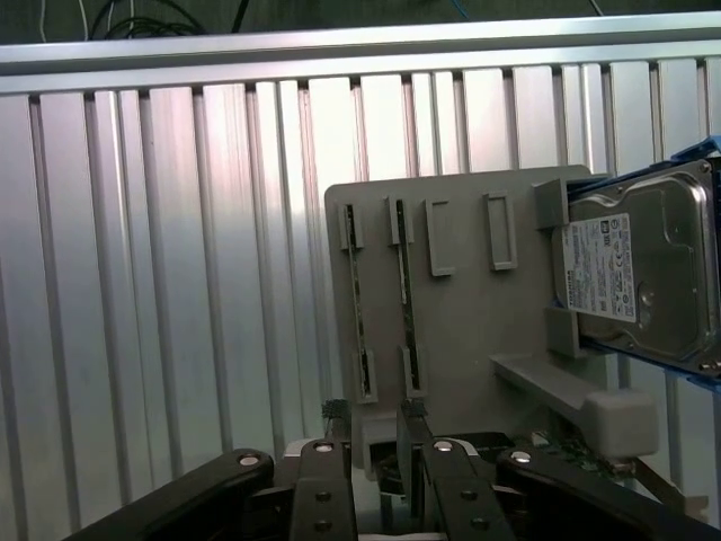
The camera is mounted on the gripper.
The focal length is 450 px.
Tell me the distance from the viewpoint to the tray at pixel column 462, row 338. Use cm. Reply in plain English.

Along the camera's viewing axis, the tray at pixel column 462, row 338 is 33.7 cm out.

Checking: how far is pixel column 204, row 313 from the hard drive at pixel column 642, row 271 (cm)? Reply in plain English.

The Euclidean distance from pixel column 204, row 313 to the hard drive at pixel column 642, row 271 measures 29.0 cm.

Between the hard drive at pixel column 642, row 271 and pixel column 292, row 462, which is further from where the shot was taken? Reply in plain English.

In terms of distance to the camera, between pixel column 292, row 462 and the hard drive at pixel column 642, row 271 the larger belongs to the hard drive at pixel column 642, row 271.

